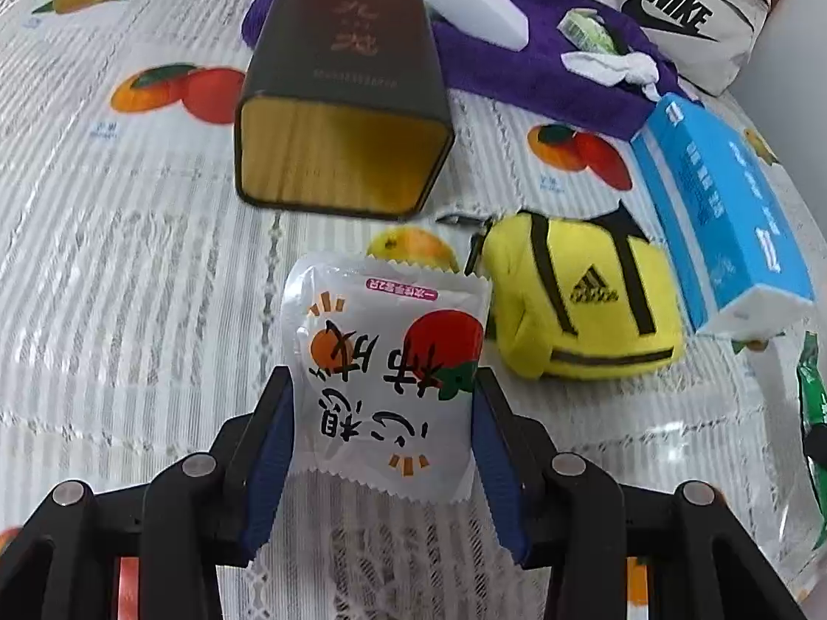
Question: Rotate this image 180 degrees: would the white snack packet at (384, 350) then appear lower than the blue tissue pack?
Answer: no

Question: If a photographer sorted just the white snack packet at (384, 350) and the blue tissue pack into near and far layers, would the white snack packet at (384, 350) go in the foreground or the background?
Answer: the foreground

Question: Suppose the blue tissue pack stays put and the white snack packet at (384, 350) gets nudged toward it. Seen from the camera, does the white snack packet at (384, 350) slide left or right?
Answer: right

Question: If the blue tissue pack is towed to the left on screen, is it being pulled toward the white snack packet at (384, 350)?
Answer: yes

